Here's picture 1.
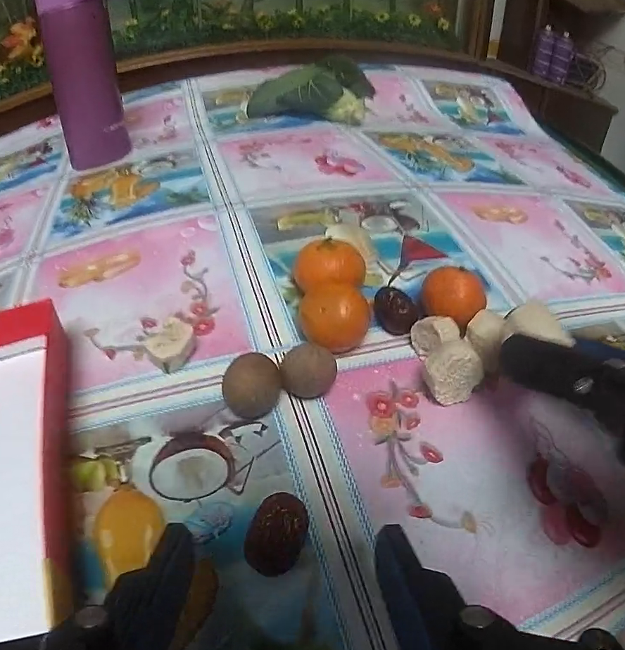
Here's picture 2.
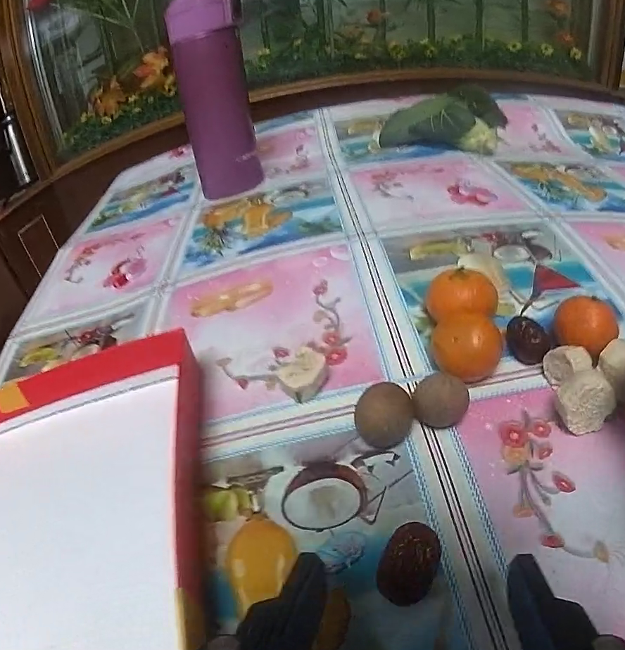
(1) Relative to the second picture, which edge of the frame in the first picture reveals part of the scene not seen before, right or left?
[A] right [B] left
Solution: A
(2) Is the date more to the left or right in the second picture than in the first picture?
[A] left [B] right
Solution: B
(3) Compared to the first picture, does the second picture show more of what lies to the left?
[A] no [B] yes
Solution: B
